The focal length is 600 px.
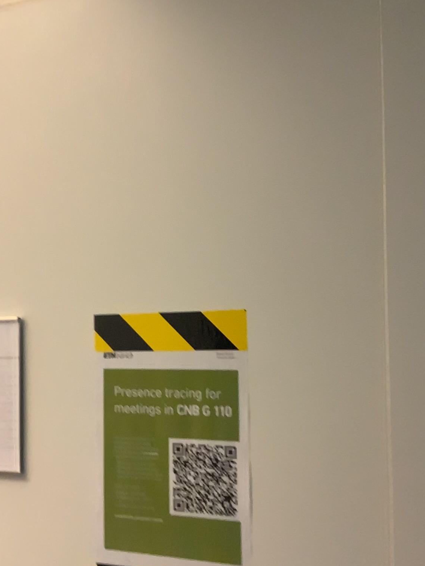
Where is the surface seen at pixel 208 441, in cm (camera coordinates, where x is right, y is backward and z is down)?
(0, -73, 19)

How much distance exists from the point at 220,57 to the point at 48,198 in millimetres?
295

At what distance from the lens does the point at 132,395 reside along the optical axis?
77 cm

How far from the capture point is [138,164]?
0.79 metres

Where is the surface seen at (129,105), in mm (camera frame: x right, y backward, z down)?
(-108, -796, -232)

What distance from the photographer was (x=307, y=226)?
71 centimetres

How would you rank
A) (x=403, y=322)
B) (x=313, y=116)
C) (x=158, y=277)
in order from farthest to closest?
(x=158, y=277) → (x=313, y=116) → (x=403, y=322)

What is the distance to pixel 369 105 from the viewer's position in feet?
2.27

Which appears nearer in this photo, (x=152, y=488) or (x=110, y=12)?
(x=152, y=488)

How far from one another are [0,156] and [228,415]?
1.60ft

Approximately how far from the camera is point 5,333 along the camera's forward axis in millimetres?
837

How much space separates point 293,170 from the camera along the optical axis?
2.36ft

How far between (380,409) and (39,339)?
1.49 feet

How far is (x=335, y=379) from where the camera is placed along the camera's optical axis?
0.69 m

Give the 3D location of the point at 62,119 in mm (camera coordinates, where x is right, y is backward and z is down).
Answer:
(-205, -829, -223)

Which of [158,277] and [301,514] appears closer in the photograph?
[301,514]

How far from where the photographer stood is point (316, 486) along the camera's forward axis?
688mm

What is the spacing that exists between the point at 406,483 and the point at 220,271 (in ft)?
1.05

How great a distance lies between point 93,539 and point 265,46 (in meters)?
0.66

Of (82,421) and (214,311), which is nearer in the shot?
(214,311)

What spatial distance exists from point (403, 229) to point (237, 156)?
217 mm

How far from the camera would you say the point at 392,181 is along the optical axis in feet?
2.23

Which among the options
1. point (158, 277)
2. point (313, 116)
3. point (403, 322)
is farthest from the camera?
point (158, 277)
